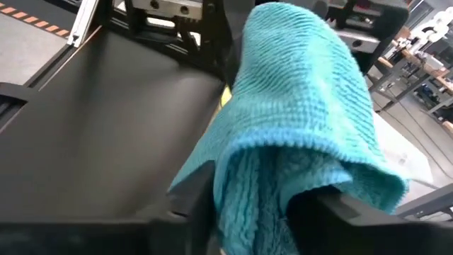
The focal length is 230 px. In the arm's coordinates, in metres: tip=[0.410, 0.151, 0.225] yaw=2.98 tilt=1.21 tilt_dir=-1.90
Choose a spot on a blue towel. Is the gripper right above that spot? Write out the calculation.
Blue towel: pixel (288, 142)
Spot straight below the gripper: (250, 168)
Offset right in the picture ≈ -0.008 m (as if seen from straight overhead; perspective puts the point's pixel right of the landing spot)
Offset up in the picture ≈ -0.019 m (as if seen from straight overhead; perspective puts the point's pixel above the landing spot)
Picture right, in the arm's axes = (cos(yaw), sin(yaw)) = (cos(2.98), sin(2.98)) = (-0.987, 0.161)
Picture up, in the arm's axes = (-sin(yaw), cos(yaw)) = (-0.161, -0.987)
Move = offset right × picture right + offset up × picture up = -0.008 × (-0.987, 0.161) + (-0.019) × (-0.161, -0.987) = (0.011, 0.017) m
Goal = tip + move = (0.410, 0.151) + (0.011, 0.017) = (0.421, 0.168) m
Length of the move = √(0.011² + 0.017²) = 0.02025 m
Lined up (within 0.02 m)? 0.02025 ≥ 0.02, so no
